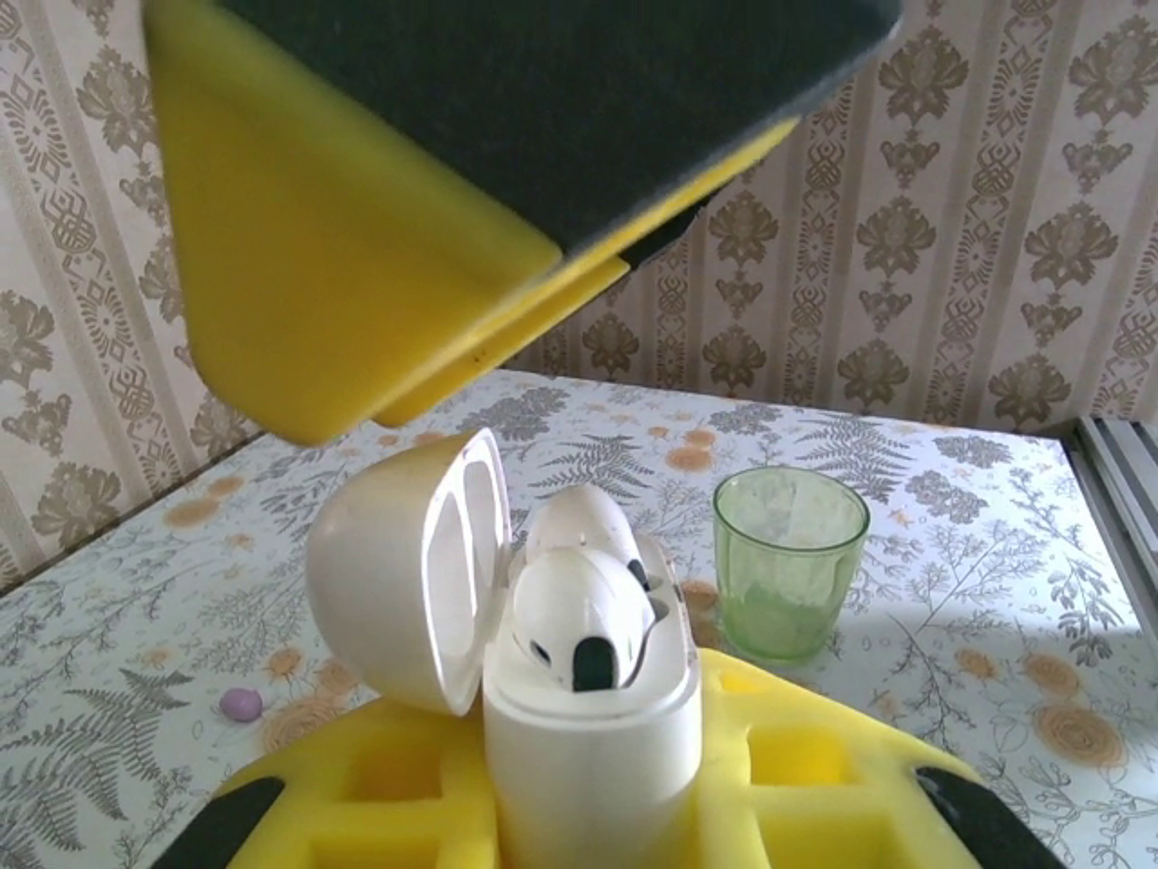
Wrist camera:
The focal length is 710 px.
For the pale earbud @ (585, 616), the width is 0.5 inches.
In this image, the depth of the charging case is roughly 2.4 inches.
